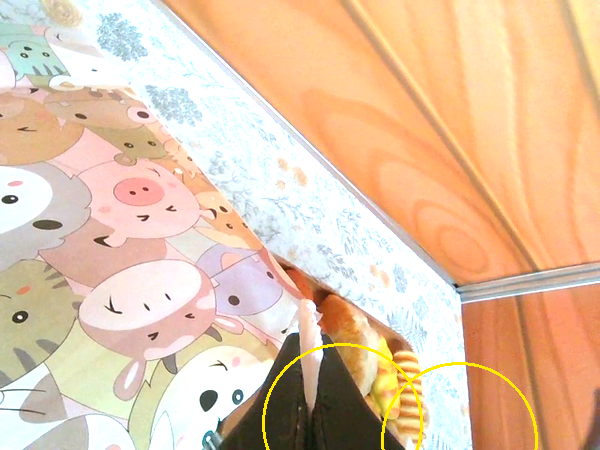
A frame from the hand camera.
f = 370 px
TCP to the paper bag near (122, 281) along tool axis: 0.08 m
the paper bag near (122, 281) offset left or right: left by 0.09 m
